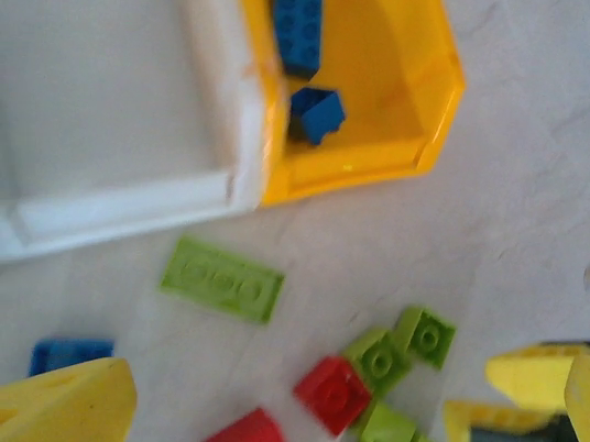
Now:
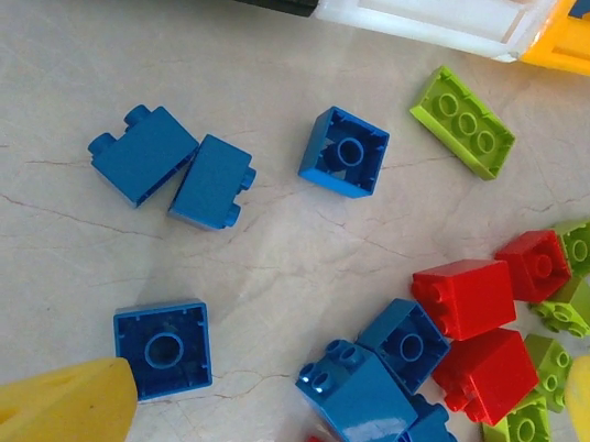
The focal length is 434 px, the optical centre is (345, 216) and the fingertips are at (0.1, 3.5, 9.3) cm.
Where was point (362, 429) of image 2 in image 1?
out of view
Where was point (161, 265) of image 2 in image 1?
out of view
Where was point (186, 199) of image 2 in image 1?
out of view
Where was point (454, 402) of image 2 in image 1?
out of view
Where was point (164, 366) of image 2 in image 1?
out of view
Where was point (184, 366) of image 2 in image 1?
out of view
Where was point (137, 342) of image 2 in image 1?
out of view
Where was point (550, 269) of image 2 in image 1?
[345, 400]
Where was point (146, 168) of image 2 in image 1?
out of view
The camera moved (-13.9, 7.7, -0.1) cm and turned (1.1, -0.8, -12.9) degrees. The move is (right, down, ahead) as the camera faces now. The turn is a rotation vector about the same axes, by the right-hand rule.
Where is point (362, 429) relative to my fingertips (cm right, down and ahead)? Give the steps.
In image 1: out of view, so can't triangulate
Depth by eye: about 17.9 cm
Right of the camera = (x - centre x) * depth / focal length = (362 - 345) * 17.9 / 434 = 0.7 cm
Down from the camera = (y - centre y) * depth / focal length = (429 - 216) * 17.9 / 434 = 8.8 cm
From the fingertips = (right, down, depth) - fingertips = (0.7, 8.8, 17.9) - (0.1, 3.5, 9.3) = (0.6, 5.3, 8.6) cm
Between the fingers? no
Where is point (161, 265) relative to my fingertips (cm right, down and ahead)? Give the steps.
In image 1: out of view, so can't triangulate
Depth by eye: about 17.9 cm
Right of the camera = (x - centre x) * depth / focal length = (161 - 345) * 17.9 / 434 = -7.6 cm
Down from the camera = (y - centre y) * depth / focal length = (265 - 216) * 17.9 / 434 = 2.0 cm
From the fingertips = (right, down, depth) - fingertips = (-7.6, 2.0, 17.9) - (0.1, 3.5, 9.3) = (-7.7, -1.5, 8.6) cm
Between the fingers? no
